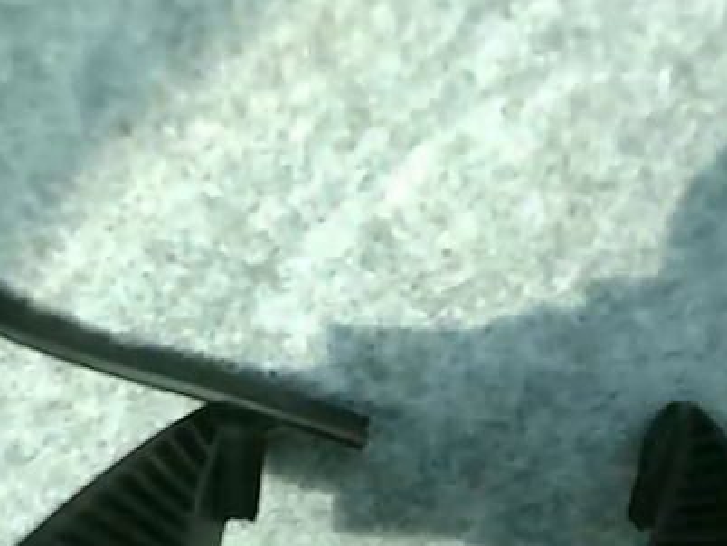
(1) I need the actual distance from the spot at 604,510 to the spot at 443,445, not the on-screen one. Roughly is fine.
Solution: 1 in
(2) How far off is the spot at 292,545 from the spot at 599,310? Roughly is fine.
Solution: 2 in
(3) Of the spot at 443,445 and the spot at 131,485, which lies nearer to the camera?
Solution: the spot at 131,485
